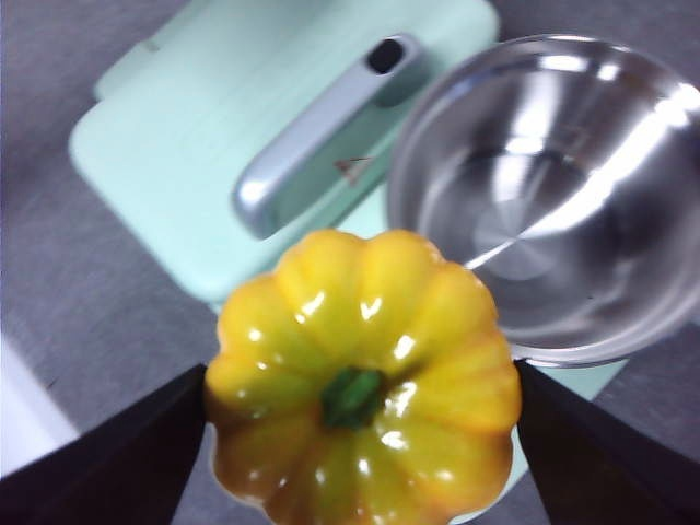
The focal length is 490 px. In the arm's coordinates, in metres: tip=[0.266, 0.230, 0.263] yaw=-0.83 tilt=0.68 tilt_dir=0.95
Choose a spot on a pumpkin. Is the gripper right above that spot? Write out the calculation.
Pumpkin: at (365, 376)
Where the gripper would land: (362, 379)
Offset right in the picture ≈ 0.005 m
Offset up in the picture ≈ 0.000 m
Picture right, in the arm's axes = (cos(yaw), sin(yaw)) = (cos(-0.83), sin(-0.83)) = (0.675, -0.738)
Picture up, in the arm's axes = (-sin(yaw), cos(yaw)) = (0.738, 0.675)
Move = offset right · picture right + offset up · picture up = 0.005 · (0.675, -0.738) + 0.000 · (0.738, 0.675) = (0.003, -0.004) m
Target = tip + move = (0.266, 0.230) + (0.003, -0.004) = (0.269, 0.226) m
Distance to move = √(0.003² + (-0.004)²) = 0.005 m
Lined up (within 0.02 m)? 0.005 < 0.02, so yes
